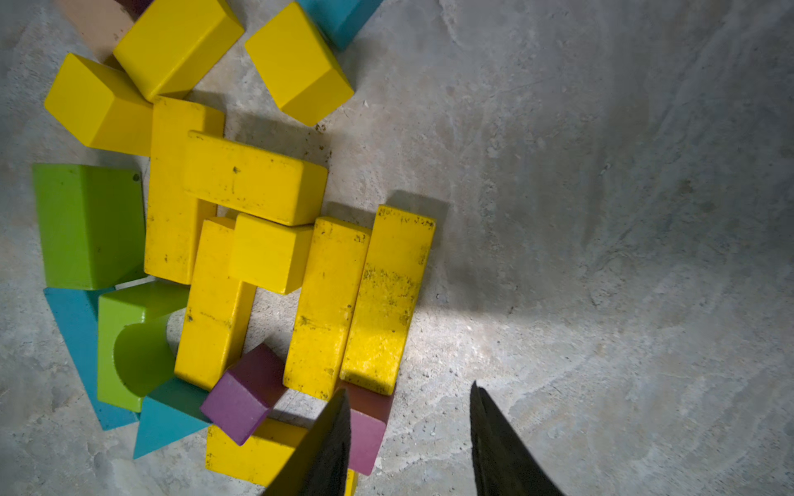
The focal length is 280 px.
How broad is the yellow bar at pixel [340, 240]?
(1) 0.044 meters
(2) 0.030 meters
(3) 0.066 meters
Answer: 2
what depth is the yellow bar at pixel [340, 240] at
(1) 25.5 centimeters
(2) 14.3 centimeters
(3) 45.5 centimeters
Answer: 2
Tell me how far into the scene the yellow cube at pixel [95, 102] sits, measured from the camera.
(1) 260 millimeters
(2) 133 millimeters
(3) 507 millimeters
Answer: 2
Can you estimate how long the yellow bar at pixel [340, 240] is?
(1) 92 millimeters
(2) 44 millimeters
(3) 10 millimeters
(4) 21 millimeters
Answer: 1
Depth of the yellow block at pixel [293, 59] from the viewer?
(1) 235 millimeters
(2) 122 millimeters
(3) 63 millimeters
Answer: 2
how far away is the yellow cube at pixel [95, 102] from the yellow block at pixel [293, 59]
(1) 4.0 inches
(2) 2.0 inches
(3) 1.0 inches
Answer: 1
